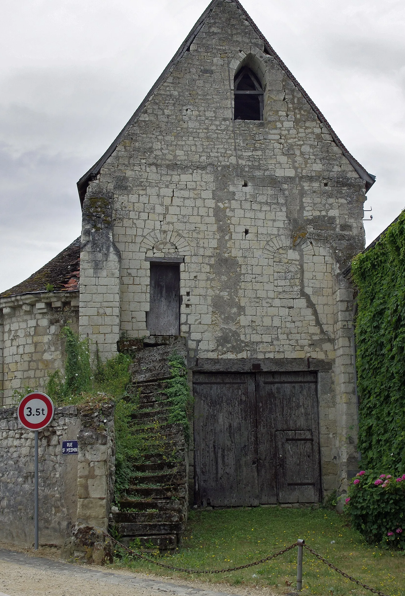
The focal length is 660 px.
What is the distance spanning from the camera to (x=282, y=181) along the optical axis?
13.8 metres

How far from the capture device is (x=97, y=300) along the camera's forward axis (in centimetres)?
1266

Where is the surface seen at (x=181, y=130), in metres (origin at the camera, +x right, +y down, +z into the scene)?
(-0.44, -3.51, 13.70)

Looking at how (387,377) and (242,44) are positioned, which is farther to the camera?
(242,44)

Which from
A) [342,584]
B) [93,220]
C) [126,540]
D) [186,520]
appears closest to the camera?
[342,584]

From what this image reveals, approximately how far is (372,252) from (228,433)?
4.46m

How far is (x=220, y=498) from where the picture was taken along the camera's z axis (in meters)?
12.6

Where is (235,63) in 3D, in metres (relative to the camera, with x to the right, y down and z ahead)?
(0.71, -5.08, 14.17)

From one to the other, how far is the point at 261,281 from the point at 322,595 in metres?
7.67

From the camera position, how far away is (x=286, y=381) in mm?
13200

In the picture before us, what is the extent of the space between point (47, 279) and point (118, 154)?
10.2 feet

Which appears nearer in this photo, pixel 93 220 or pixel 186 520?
pixel 186 520

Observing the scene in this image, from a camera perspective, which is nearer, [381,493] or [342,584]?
[342,584]

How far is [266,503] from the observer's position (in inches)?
501

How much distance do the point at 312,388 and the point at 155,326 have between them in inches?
133

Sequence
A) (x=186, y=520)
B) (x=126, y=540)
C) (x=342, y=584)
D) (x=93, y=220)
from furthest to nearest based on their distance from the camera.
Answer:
1. (x=93, y=220)
2. (x=186, y=520)
3. (x=126, y=540)
4. (x=342, y=584)

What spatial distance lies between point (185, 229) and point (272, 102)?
3489 mm

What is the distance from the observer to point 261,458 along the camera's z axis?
12.9 meters

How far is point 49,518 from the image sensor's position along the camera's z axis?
8.82 meters

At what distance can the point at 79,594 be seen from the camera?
6359 millimetres

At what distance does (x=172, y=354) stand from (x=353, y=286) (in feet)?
12.8

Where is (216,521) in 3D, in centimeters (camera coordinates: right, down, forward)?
(24, 387, 1149)

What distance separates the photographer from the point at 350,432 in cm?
1244
